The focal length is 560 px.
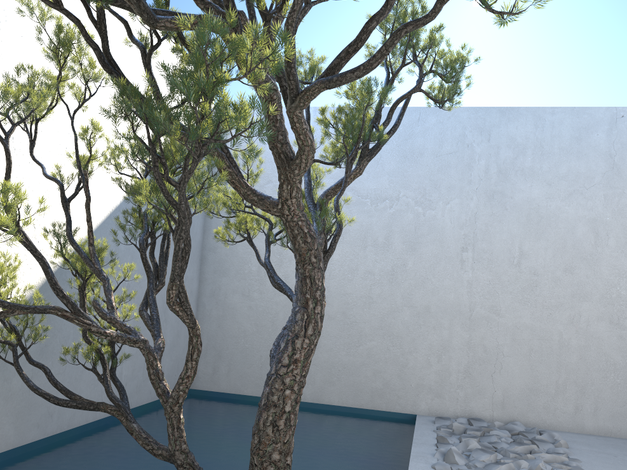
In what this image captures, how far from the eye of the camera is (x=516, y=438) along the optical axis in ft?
13.5

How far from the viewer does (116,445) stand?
342 centimetres

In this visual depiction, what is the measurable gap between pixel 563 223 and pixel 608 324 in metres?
0.91

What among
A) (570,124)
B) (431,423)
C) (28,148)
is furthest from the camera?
(570,124)

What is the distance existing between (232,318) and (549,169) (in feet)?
10.3

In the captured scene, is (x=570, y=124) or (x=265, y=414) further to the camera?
(x=570, y=124)

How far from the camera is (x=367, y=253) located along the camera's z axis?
5115mm

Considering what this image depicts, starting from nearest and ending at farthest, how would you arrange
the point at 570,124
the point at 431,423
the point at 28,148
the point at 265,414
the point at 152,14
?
the point at 152,14
the point at 265,414
the point at 28,148
the point at 431,423
the point at 570,124

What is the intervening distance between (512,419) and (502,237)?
1.56 meters

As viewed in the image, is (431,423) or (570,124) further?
(570,124)

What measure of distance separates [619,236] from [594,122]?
995 mm

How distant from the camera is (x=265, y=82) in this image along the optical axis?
6.75 feet

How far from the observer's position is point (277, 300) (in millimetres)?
5234

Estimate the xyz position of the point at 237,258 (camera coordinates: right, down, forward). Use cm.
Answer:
(-73, 22, 537)

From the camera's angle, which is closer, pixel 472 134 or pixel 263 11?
pixel 263 11

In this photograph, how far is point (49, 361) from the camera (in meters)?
3.33

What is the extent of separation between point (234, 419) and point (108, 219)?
181 centimetres

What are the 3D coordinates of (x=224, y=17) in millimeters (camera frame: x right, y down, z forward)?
(-314, -764, 2036)

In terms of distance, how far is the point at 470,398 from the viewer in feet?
15.6

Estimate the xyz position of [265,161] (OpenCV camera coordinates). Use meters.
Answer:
(-0.46, -0.70, 5.43)

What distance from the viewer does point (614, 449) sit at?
4073mm

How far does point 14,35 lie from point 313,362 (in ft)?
11.2

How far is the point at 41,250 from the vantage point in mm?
3246
